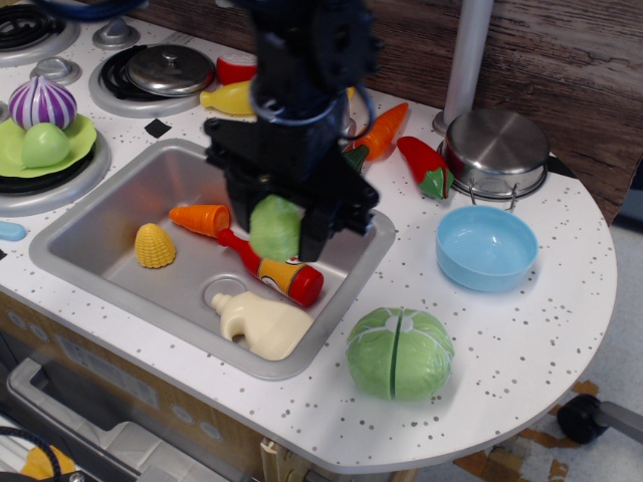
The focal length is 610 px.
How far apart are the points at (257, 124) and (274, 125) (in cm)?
2.2
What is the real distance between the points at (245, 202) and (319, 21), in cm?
14.1
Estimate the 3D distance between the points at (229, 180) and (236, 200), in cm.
1.5
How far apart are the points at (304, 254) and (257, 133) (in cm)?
8.5
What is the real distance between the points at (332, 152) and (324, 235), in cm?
4.4
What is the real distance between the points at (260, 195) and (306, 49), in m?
0.131
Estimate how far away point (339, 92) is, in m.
0.268
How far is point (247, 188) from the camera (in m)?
0.339
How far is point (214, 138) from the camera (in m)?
0.325
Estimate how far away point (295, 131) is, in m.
0.282
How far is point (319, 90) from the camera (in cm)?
27.0
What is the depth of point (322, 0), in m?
0.218
